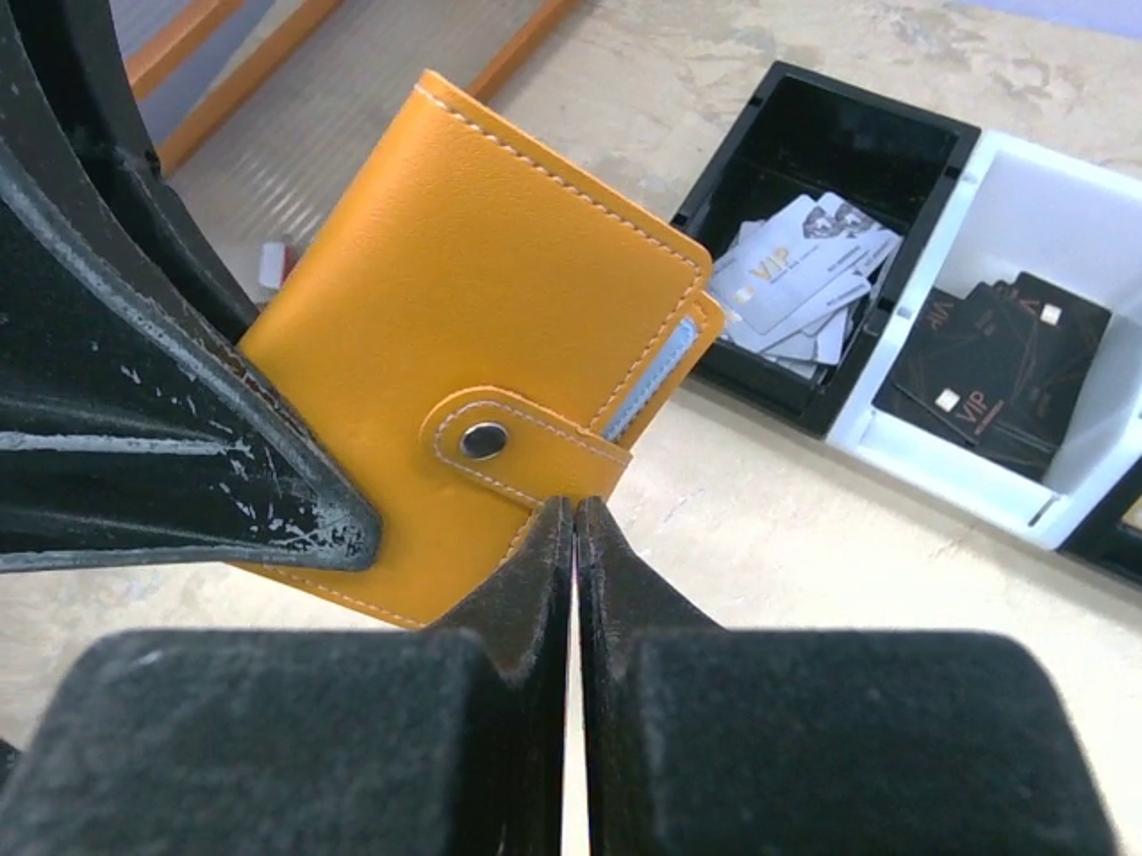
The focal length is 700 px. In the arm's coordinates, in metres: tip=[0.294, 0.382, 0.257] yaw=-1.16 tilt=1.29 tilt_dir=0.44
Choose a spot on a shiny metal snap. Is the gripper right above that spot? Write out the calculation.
Shiny metal snap: pixel (486, 437)
Going straight down, the gripper lands at: (628, 642)
Offset right in the image ≈ -0.016 m
Offset up in the image ≈ 0.010 m
Image right, in the arm's axes = (cos(yaw), sin(yaw)) = (cos(-1.16), sin(-1.16)) = (0.399, -0.917)
Image up, in the arm's axes = (-sin(yaw), cos(yaw)) = (0.917, 0.399)
Move = offset right × image right + offset up × image up = -0.016 × (0.399, -0.917) + 0.010 × (0.917, 0.399) = (0.003, 0.019) m
Target = tip + move = (0.294, 0.382) + (0.003, 0.019) = (0.297, 0.401) m
Distance to move = √(0.003² + 0.019²) = 0.019 m
Lined up (within 0.02 m)? 0.019 < 0.02, so yes
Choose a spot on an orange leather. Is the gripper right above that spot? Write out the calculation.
Orange leather: pixel (477, 284)
Going straight down, the gripper lands at: (628, 642)
Offset right in the image ≈ -0.014 m
Offset up in the image ≈ 0.031 m
Image right, in the arm's axes = (cos(yaw), sin(yaw)) = (cos(-1.16), sin(-1.16)) = (0.399, -0.917)
Image up, in the arm's axes = (-sin(yaw), cos(yaw)) = (0.917, 0.399)
Move = offset right × image right + offset up × image up = -0.014 × (0.399, -0.917) + 0.031 × (0.917, 0.399) = (0.023, 0.025) m
Target = tip + move = (0.294, 0.382) + (0.023, 0.025) = (0.317, 0.407) m
Distance to move = √(0.023² + 0.025²) = 0.034 m
Lined up (within 0.02 m)? 0.034 ≥ 0.02, so no
